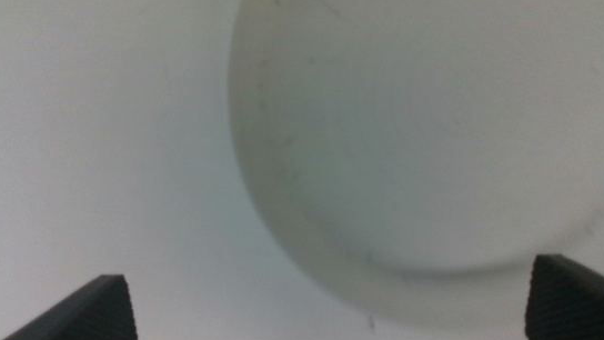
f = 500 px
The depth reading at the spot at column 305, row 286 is 210 millimetres.
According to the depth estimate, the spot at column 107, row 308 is 106 millimetres from the camera.
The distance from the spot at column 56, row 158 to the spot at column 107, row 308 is 111 millimetres.
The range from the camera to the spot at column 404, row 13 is 187 millimetres.
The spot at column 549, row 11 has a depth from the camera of 190 millimetres.
